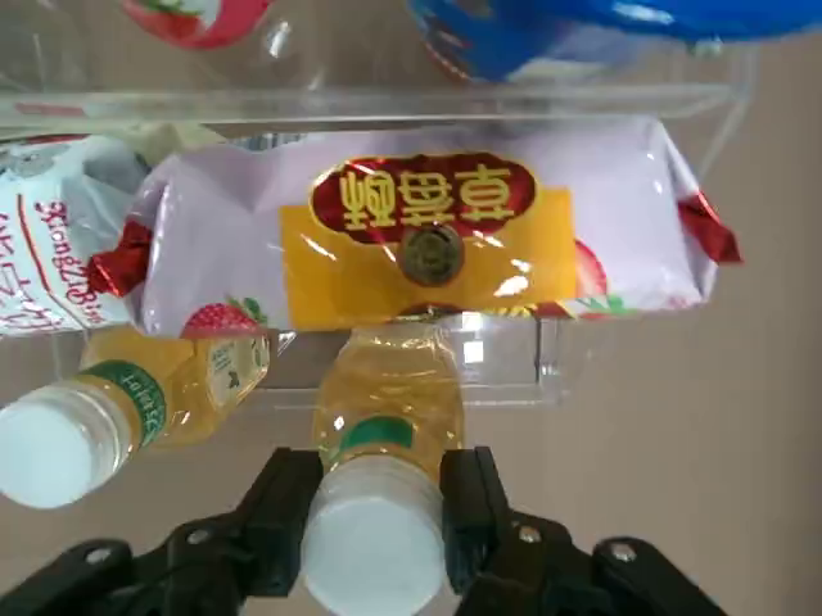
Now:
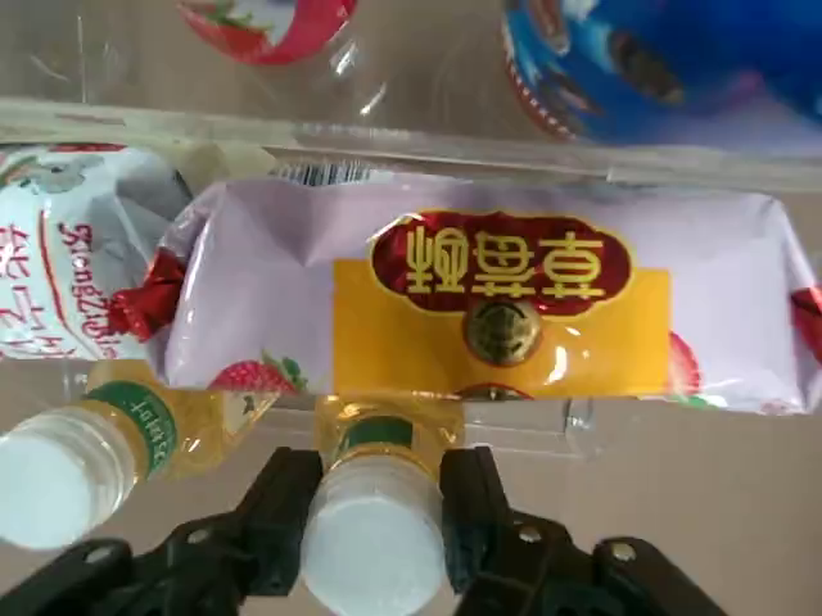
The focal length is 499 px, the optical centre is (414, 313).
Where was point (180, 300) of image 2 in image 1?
[150, 260]
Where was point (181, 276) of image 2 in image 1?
[149, 239]
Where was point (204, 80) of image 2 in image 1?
[161, 84]
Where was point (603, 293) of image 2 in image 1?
[513, 212]
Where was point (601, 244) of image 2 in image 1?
[508, 171]
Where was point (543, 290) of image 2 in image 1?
[462, 215]
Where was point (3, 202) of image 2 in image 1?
out of view
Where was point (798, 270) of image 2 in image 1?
[683, 179]
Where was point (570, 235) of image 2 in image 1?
[482, 166]
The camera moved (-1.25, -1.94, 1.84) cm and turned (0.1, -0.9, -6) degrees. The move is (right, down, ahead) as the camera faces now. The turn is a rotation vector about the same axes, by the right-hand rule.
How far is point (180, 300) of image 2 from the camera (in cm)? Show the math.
In image 1: (150, 260)
Lens distortion: small
Without the rotation = (150, 260) rotated by (-0.1, 0.9, 6) degrees = (167, 235)
Parallax in y = 235 − 300 = -65 px
Pixels from centre = 235 − 313 = -78 px
Depth = (focal length × move down − pixels from centre × move ahead) / parallax = (499 × (-1.94) − (-78) × 1.84) / (-65) = (-968.06 − (-143.52)) / (-65) = -824.54 / (-65) = 12.7 cm
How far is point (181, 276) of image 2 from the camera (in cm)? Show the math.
In image 1: (149, 239)
Lens distortion: small
Without the rotation = (149, 239) rotated by (-0.1, 0.9, 6) degrees = (168, 214)
Parallax in y = 214 − 276 = -62 px
Pixels from centre = 214 − 313 = -99 px
Depth = (focal length × move down − pixels from centre × move ahead) / parallax = (499 × (-1.94) − (-99) × 1.84) / (-62) = (-968.06 − (-182.16)) / (-62) = -785.9 / (-62) = 12.7 cm
